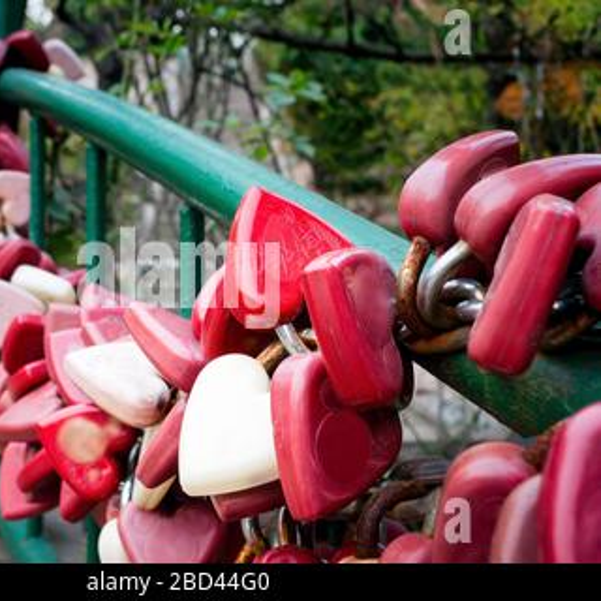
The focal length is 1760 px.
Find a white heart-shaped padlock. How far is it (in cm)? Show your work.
Position in the image: (228, 429)
Edges: (218, 493), (239, 355)
Apparent size = √((239 − 218)² + (493 − 355)²) = 140 px
Real size ≈ 4.4 cm
Depth = focal length × real size ÷ apparent size = 1760 × 4.4 ÷ 140 = 55.3 cm
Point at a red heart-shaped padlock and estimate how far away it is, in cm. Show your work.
Position in the image: (524, 286)
Edges: (493, 370), (558, 198)
Apparent size = √((558 − 493)² + (370 − 198)²) = 184 px
Real size ≈ 4.9 cm
Depth = focal length × real size ÷ apparent size = 1760 × 4.9 ÷ 184 = 46.9 cm
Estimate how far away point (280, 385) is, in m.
0.521
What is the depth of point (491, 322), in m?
0.470
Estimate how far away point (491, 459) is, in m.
0.462
